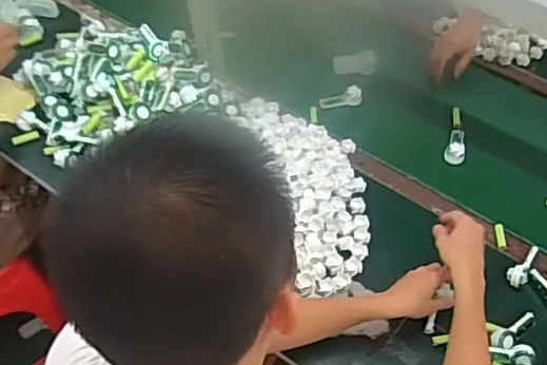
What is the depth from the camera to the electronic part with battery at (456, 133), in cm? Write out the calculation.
Edges: (454, 107), (454, 166)
Real size across the line of sight ≈ 12.5 cm
Size in the image = 166 - 107 = 59 px
Focal length ≈ 590 px
Depth = focal length × real size / size in the image = 590 × 12.5 / 59 = 125.0 cm
